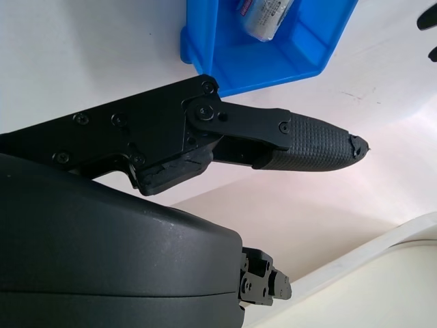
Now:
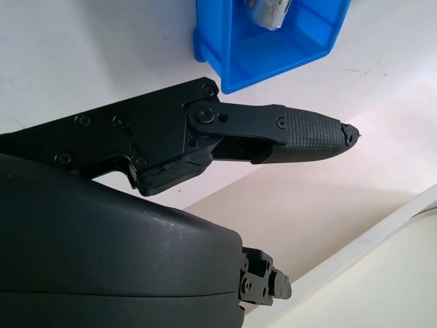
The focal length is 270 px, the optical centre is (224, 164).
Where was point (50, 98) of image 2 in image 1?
[17, 79]
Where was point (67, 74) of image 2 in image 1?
[38, 56]
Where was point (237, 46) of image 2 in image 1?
[227, 52]
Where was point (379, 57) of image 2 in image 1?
[374, 84]
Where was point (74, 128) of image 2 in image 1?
on the gripper
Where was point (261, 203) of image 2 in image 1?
[241, 215]
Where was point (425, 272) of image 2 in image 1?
[395, 304]
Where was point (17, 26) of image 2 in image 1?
out of view
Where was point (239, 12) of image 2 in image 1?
[232, 18]
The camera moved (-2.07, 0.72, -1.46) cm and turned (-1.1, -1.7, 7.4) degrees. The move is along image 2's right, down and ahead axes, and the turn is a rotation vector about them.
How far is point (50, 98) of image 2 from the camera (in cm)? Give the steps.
Same point in image 1: (17, 79)
Lens distortion: small
Corrected for the turn = (17, 79) rotated by (1.1, 1.7, -7.4) degrees = (19, 102)
Parallax in x = 19 - 50 = -31 px
Pixels from centre = 19 - 224 = -205 px
Depth = (focal length × move right - pixels from centre × move ahead) / parallax = (270 × (-2.07) - (-205) × (-1.46)) / (-31) = (-558.9 - 299.3) / (-31) = -858.2 / (-31) = 27.7 cm
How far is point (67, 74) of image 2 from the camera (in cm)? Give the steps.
Same point in image 1: (38, 56)
Lens distortion: small
Corrected for the turn = (38, 56) rotated by (1.1, 1.7, -7.4) degrees = (36, 76)
Parallax in x = 36 - 67 = -31 px
Pixels from centre = 36 - 224 = -188 px
Depth = (focal length × move right - pixels from centre × move ahead) / parallax = (270 × (-2.07) - (-188) × (-1.46)) / (-31) = (-558.9 - 274.48) / (-31) = -833.38 / (-31) = 26.9 cm
